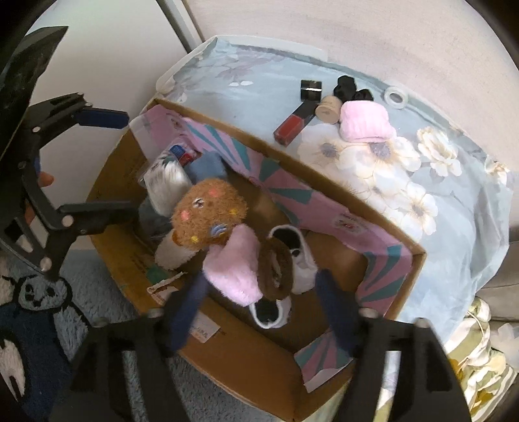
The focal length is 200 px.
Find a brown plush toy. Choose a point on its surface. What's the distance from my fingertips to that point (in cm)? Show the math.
Where the fingertips would meet: at (257, 274), depth ≈ 12.9 cm
Brown plush toy: at (206, 216), depth ≈ 17.4 cm
Forward = object depth - fingertip depth = 17.4 - 12.9 = 4.5 cm
Right of the fingertips ≈ -4.5 cm
Down from the fingertips ≈ -4.0 cm
Distance = √(forward² + right² + down²) = √(4.5² + (-4.5)² + (-4.0)²) = 7.5 cm
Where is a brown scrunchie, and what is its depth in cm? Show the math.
Position in the image: (272, 248)
Opposite edges: (273, 237), (276, 299)
Size in the image = √((276 - 273)² + (299 - 237)²) = 62 px
Physical size ≈ 5.5 cm
Distance = focal length × physical size / size in the image = 200 × 5.5 / 62 = 17.7 cm
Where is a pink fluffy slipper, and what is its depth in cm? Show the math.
Position in the image: (229, 267)
Opposite edges: (202, 267), (257, 264)
Size in the image = √((257 - 202)² + (267 - 264)²) = 55 px
Physical size ≈ 5.0 cm
Distance = focal length × physical size / size in the image = 200 × 5.0 / 55 = 18.2 cm
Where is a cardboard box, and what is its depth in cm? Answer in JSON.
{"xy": [251, 361], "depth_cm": 16.2}
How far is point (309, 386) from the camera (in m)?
0.128
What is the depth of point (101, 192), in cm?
20.8
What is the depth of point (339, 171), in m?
0.240
